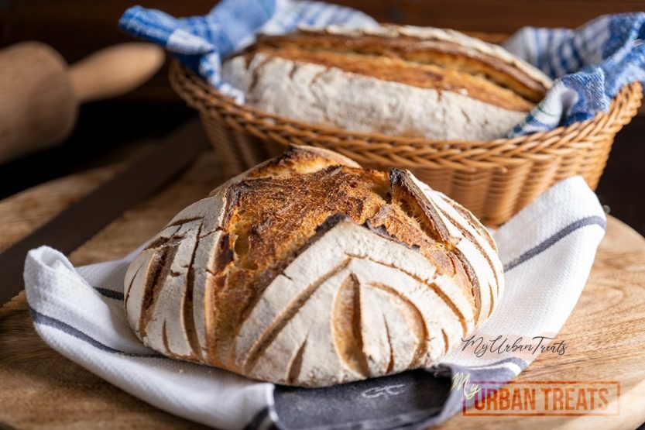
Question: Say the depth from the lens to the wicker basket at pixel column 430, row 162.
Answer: 82.7 cm.

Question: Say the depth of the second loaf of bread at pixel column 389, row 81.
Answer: 88.5 cm.

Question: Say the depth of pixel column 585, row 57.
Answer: 96.0 cm.

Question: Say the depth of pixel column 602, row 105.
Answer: 83.2 cm.

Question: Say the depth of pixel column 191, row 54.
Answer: 93.1 cm.

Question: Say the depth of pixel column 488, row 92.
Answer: 89.1 cm.

